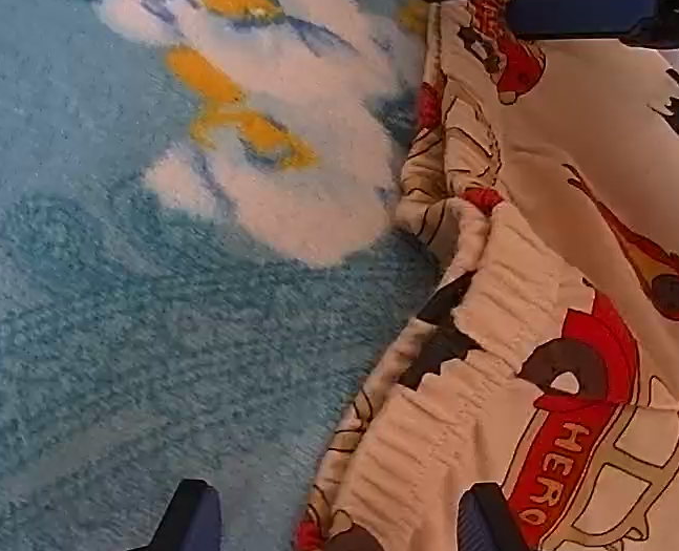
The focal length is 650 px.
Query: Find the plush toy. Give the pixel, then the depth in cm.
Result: Not found.
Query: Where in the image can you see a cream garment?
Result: [619, 343]
